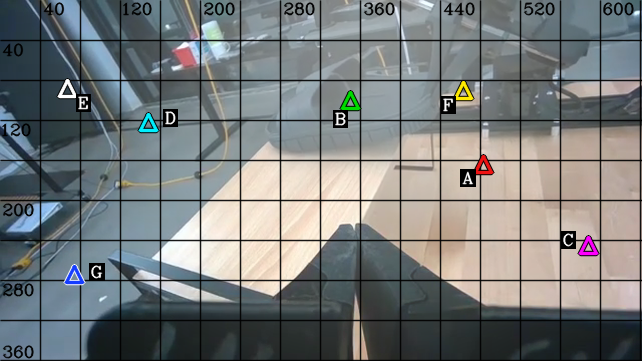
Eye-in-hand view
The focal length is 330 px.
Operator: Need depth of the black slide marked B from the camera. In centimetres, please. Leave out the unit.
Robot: 43.5
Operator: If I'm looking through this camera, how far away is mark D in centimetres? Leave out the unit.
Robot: 424.7
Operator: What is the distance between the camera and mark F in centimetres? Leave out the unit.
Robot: 83.1
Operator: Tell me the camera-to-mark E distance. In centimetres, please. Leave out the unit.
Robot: 384.8
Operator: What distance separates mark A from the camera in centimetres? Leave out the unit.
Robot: 53.1
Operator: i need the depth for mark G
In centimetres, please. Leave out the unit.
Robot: 204.9
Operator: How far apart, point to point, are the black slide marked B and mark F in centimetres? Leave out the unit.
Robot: 52.8
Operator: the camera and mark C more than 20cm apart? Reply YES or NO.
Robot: YES
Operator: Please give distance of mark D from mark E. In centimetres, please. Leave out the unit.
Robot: 92.8
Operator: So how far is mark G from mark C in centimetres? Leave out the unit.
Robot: 258.2
